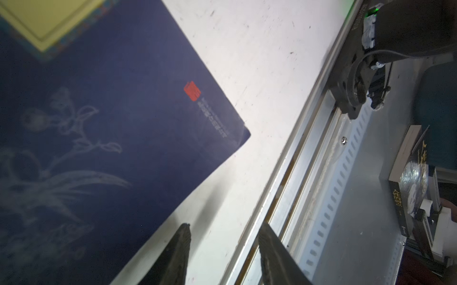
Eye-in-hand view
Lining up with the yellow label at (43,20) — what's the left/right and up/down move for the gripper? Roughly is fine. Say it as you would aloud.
left seventy-eight millimetres and up one hundred millimetres
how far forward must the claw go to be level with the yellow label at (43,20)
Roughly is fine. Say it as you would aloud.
twenty-one millimetres
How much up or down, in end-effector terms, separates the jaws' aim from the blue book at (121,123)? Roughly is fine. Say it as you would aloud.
up fifty-seven millimetres
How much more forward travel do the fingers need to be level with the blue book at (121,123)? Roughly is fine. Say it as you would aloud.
eighteen millimetres
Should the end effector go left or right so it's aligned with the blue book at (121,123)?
left
